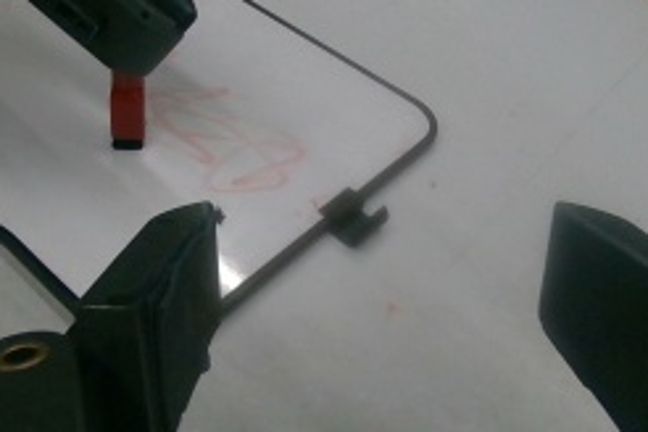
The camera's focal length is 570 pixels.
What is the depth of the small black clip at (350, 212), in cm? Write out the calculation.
True size: about 1.7 cm
Edge pixels: (337, 199), (371, 232)
Apparent size = sqrt((371 - 337)^2 + (232 - 199)^2) = 47 px
Distance = focal length * true size / apparent size = 570 * 1.7 / 47 = 20.6 cm
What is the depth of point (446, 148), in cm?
23.9
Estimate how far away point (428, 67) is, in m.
0.277
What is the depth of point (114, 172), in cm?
19.7
